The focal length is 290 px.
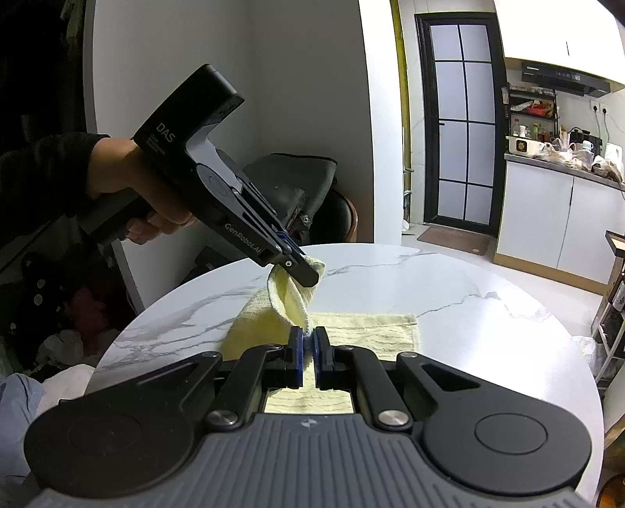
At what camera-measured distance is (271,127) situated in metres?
0.984

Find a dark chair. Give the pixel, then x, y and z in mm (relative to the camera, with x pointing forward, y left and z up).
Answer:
(336, 220), at (821, -75, 128)

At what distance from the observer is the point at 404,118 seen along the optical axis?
7.027 ft

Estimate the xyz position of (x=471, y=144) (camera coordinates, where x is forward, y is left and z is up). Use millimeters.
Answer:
(1978, -1341, 1002)

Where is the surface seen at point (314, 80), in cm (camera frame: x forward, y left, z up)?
(79.6, -1.4, 59.3)

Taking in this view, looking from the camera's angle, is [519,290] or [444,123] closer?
[519,290]

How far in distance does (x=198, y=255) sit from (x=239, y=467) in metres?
0.964

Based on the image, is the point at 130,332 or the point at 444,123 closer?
the point at 130,332

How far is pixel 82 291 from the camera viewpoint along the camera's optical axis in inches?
55.80

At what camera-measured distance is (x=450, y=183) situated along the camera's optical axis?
7.391 feet

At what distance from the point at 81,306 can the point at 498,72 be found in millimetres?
3365

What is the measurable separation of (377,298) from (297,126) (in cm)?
76.4

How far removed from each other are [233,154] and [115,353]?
85.4 centimetres

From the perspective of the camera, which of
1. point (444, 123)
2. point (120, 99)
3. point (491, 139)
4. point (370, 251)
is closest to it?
point (370, 251)

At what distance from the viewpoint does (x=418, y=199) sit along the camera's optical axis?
2.457 m

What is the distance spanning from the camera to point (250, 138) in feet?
3.296

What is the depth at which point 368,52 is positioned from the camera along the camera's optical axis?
0.665 metres

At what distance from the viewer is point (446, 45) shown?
1.692m

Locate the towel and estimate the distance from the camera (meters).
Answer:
[371, 332], 0.297 meters
